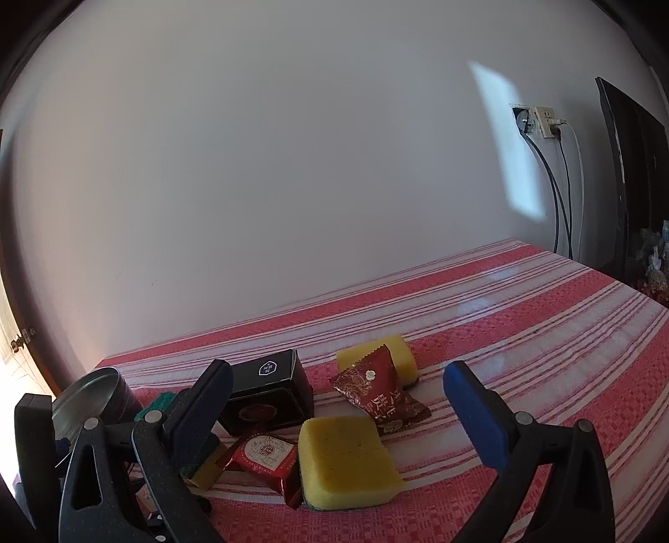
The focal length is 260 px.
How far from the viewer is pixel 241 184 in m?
0.355

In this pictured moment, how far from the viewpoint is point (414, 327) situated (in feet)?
0.939

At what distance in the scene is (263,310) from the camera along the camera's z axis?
0.442 m

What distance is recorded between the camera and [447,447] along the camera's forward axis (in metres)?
0.143

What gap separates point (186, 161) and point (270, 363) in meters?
0.361

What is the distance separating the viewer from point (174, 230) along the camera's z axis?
376mm

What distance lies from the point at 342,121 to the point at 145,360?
0.561 m

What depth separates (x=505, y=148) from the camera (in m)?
0.332

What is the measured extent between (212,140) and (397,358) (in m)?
0.404

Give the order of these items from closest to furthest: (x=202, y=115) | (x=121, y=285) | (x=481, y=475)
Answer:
(x=481, y=475) < (x=202, y=115) < (x=121, y=285)

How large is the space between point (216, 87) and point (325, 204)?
0.282 meters

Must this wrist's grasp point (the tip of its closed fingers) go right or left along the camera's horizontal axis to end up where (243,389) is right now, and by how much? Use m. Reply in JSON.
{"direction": "left", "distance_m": 0.073}

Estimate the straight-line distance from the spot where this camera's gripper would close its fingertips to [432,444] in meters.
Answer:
0.100

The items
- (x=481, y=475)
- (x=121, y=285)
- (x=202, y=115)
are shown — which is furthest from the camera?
(x=121, y=285)

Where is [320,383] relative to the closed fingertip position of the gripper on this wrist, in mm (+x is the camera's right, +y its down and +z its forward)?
(-19, 56, 120)

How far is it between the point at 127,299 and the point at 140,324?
0.064 metres

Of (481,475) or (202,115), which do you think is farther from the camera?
(202,115)

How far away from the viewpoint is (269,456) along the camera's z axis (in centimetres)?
14.0

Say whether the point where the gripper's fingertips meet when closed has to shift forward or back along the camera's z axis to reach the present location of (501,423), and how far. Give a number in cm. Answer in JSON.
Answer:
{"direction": "back", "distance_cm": 7.1}

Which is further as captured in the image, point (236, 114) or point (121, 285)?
point (121, 285)

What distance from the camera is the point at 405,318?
0.304 m

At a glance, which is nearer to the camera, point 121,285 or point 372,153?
point 372,153

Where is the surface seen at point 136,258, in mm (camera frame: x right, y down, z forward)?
(-400, -67, 390)

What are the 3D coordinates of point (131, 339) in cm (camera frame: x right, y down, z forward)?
(-49.7, 11.5, 46.3)

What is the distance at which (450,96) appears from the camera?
30.0 cm

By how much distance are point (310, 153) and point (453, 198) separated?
238 millimetres

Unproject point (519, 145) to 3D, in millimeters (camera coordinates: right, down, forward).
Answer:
(334, -270, 327)
